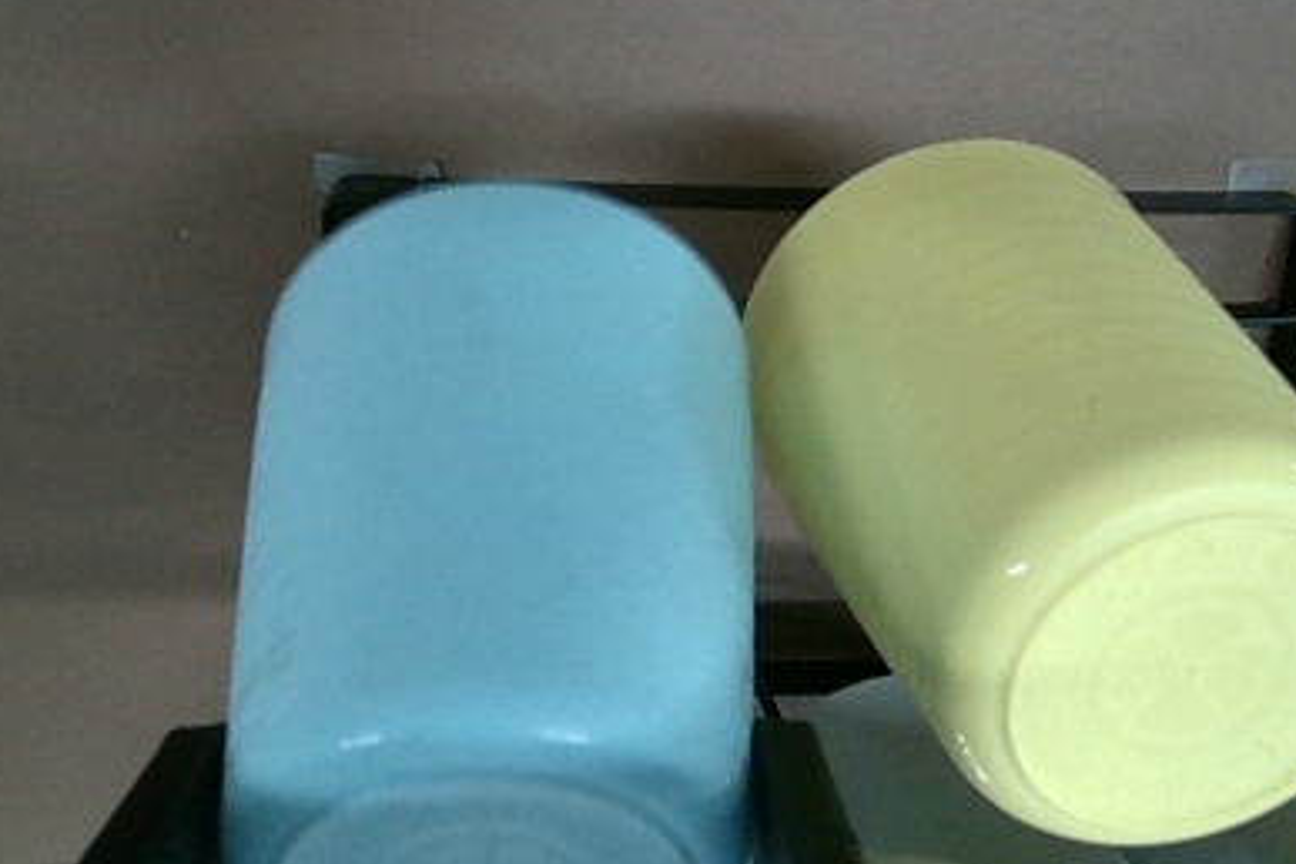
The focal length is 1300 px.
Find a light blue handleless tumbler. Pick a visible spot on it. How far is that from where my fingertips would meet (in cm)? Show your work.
Where the fingertips would meet: at (495, 779), depth ≈ 16.4 cm
Light blue handleless tumbler: at (493, 651), depth ≈ 12.9 cm
Ahead = object depth − fingertip depth = 12.9 − 16.4 = -3.5 cm
Right of the fingertips ≈ 0.2 cm
Down from the fingertips ≈ -2.6 cm
Total distance = √(ahead² + right² + down²) = √((-3.5)² + 0.2² + (-2.6)²) = 4.4 cm
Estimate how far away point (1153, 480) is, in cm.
13.0
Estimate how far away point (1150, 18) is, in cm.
28.6
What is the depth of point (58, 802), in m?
0.34
